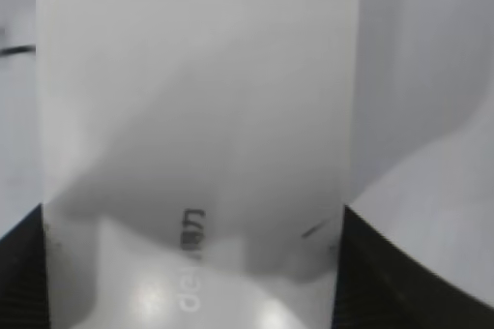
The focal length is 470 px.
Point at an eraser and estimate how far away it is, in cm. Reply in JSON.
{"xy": [194, 104], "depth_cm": 9.3}
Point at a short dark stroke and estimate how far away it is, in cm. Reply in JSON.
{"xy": [16, 50], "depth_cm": 11.8}
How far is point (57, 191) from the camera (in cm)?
9.7
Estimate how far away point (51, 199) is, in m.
0.097
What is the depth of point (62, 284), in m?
0.101
